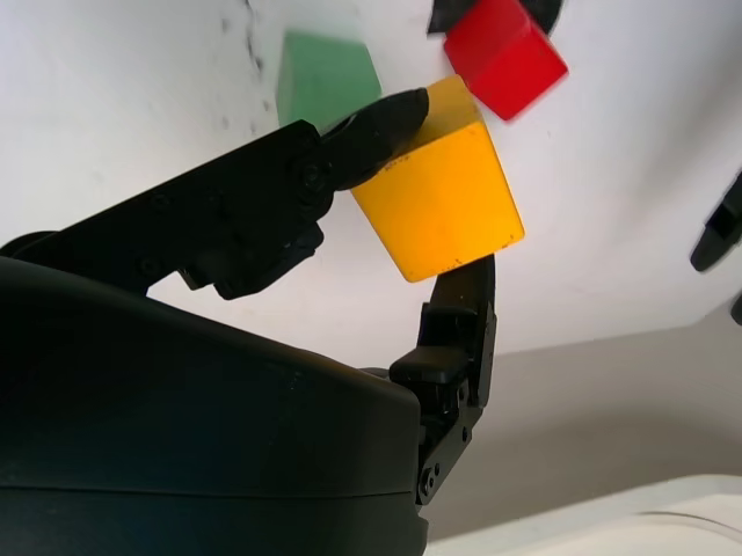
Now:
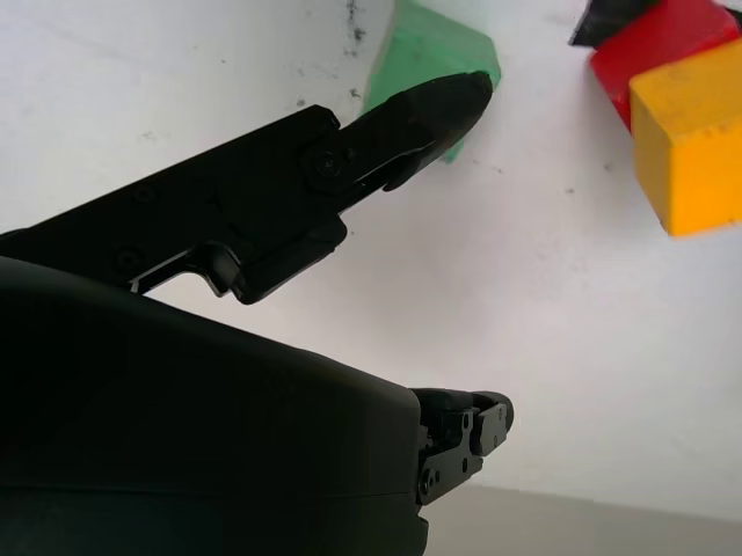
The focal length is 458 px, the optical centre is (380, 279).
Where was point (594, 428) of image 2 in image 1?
[522, 299]
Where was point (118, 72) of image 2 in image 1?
[60, 133]
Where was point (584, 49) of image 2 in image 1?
[438, 36]
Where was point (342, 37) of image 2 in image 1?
[247, 66]
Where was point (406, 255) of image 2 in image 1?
[340, 212]
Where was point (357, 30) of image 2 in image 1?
[258, 59]
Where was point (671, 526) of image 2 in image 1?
[597, 353]
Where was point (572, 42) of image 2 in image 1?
[428, 31]
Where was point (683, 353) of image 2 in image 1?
[572, 228]
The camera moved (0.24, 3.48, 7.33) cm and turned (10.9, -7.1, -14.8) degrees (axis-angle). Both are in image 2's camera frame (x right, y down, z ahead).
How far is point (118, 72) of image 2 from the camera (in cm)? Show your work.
In image 1: (60, 133)
Lens distortion: small
Without the rotation = (60, 133) rotated by (-10.9, 7.1, 14.8) degrees = (182, 170)
Parallax in y = 170 - 72 = 98 px
Pixels from centre = 170 - 279 = -109 px
Depth = (focal length * move down - pixels from centre * move ahead) / parallax = (458 * 3.48 - (-109) * 7.33) / 98 = (1593.84 - (-798.97)) / 98 = 2392.81 / 98 = 24.4 cm
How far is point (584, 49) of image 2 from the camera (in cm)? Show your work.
In image 1: (438, 36)
Lens distortion: small
Without the rotation = (438, 36) rotated by (-10.9, 7.1, 14.8) degrees = (537, 161)
Parallax in y = 161 - 49 = 112 px
Pixels from centre = 161 - 279 = -118 px
Depth = (focal length * move down - pixels from centre * move ahead) / parallax = (458 * 3.48 - (-118) * 7.33) / 112 = (1593.84 - (-864.94)) / 112 = 2458.78 / 112 = 22.0 cm
